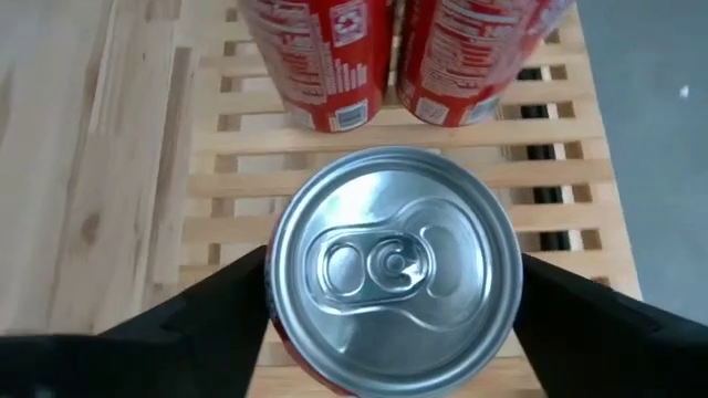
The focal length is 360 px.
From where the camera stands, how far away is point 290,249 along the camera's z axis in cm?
8.4

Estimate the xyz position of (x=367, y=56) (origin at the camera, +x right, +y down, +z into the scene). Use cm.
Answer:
(0.3, -6.0, 15.0)

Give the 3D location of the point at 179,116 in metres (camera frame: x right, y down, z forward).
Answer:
(-0.209, -0.095, 0.410)

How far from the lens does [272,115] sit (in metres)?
0.226

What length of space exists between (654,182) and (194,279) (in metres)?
1.547

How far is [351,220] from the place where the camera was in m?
0.089

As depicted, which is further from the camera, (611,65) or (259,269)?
(611,65)

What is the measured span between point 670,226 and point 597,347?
5.014 feet

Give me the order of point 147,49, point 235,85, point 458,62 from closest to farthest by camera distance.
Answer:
point 458,62
point 235,85
point 147,49

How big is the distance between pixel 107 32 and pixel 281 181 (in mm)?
404

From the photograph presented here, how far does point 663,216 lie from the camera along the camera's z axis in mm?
1217

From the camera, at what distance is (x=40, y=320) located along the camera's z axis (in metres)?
0.352

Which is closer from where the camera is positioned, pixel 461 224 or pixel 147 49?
pixel 461 224

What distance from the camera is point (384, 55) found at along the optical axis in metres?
0.163

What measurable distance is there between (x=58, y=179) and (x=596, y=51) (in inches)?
67.27

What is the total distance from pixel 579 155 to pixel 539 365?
172 mm

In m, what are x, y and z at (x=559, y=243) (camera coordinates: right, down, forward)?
(0.115, 0.026, 0.206)

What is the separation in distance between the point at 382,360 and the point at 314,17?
0.107 meters

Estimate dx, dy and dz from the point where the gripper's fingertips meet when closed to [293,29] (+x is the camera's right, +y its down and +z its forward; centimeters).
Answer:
(-3.4, -7.8, 1.6)

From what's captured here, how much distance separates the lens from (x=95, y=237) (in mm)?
373

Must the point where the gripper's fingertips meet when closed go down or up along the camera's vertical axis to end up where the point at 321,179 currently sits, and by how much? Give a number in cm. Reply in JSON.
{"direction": "up", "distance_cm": 2.3}

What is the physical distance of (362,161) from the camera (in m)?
0.090

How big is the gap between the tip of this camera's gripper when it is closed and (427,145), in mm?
124

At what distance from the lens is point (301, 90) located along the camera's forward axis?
166mm

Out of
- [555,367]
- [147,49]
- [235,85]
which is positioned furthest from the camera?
[147,49]

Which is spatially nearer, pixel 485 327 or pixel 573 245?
pixel 485 327

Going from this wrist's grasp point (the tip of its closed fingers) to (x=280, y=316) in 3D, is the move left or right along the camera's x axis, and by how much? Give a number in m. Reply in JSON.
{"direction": "left", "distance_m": 0.028}
